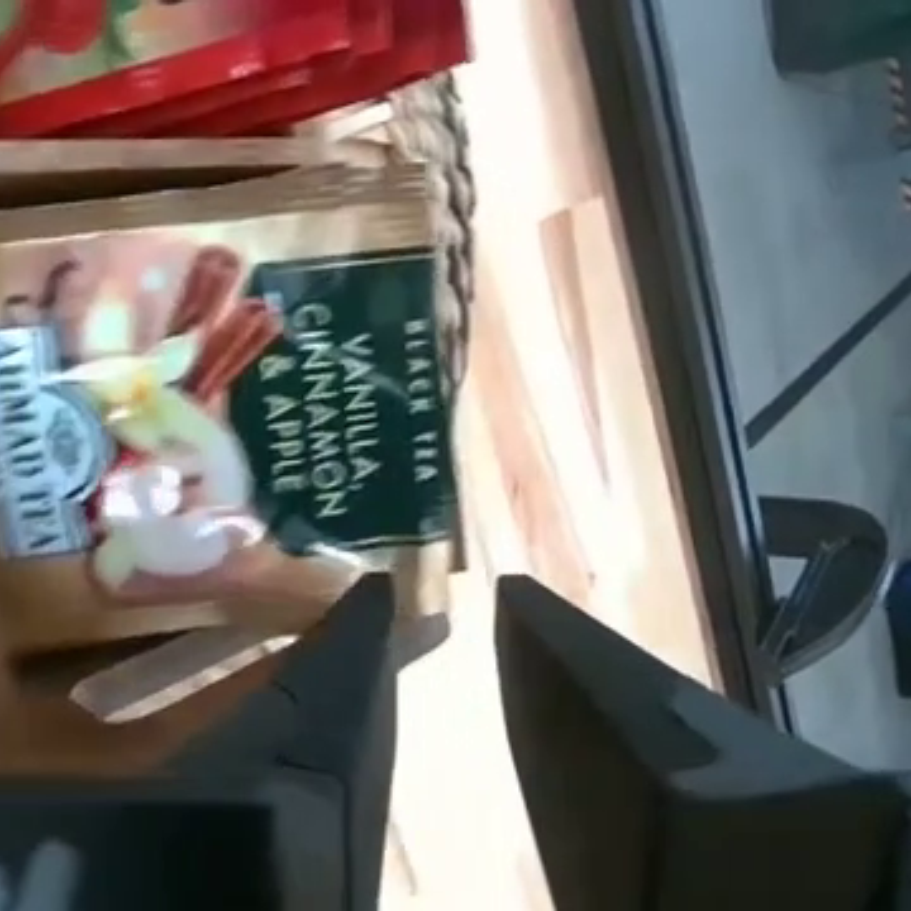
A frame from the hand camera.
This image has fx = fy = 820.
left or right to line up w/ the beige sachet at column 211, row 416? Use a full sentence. To center on the beige sachet at column 211, row 416, the arm must translate left.
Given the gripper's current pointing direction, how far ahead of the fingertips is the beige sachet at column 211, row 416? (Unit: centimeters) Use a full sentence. The remaining forward travel before the fingers are even with the beige sachet at column 211, row 416 is 1.1 cm.
